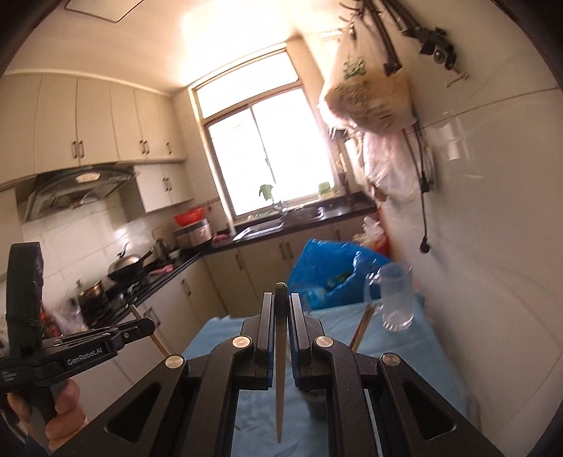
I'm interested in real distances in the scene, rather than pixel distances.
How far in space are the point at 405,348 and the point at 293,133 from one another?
2.03 meters

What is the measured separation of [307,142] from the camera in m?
1.92

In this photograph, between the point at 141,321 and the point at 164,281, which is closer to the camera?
the point at 141,321

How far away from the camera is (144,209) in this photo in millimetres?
1544

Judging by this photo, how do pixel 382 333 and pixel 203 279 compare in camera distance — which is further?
pixel 203 279

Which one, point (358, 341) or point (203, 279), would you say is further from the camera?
point (203, 279)

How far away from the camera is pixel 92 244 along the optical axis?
1.23 meters

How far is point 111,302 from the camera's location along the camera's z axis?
43.43 inches

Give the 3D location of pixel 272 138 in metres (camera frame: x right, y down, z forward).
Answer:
(-0.048, -1.051, 1.984)

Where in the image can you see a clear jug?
(393, 298)

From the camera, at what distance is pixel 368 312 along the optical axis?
0.857ft

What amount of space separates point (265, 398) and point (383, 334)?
12.17 inches

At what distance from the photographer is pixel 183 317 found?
4.602ft

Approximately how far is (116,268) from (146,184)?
79.5cm

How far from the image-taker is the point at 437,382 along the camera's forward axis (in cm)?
25.6

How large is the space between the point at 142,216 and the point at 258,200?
1188 millimetres

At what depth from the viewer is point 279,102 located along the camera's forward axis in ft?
6.02

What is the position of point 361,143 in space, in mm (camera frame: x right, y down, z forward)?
(377, -451, 842)
